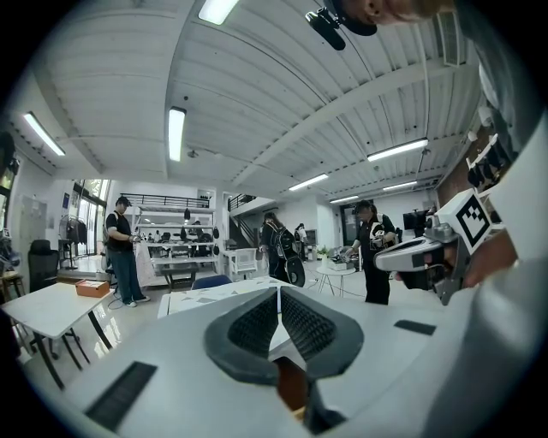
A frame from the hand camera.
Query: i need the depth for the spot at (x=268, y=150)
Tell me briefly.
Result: It's 238 centimeters away.
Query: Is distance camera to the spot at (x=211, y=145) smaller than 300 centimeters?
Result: yes
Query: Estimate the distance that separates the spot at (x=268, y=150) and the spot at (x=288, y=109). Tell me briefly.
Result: Looks like 94 centimeters.
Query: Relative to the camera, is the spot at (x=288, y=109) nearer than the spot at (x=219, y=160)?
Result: yes
